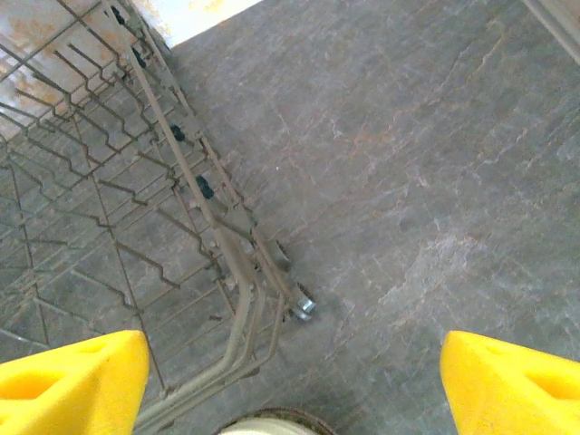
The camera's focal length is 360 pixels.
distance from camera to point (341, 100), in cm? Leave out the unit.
38.5

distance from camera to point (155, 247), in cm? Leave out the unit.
39.9

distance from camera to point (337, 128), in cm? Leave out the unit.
37.5

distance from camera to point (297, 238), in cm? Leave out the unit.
34.9

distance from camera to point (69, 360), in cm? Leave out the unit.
7.3

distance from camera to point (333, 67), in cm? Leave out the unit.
40.2

